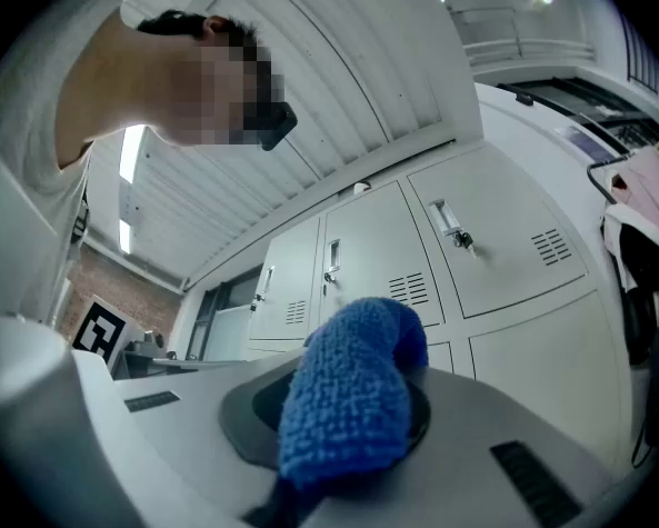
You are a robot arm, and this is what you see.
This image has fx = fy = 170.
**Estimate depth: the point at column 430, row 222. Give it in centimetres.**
33.3

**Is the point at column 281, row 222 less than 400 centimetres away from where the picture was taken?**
Yes.

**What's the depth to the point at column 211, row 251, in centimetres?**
270.9

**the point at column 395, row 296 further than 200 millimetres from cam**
Yes.

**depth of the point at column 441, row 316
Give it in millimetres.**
242

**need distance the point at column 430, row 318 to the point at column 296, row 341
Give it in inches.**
12.1

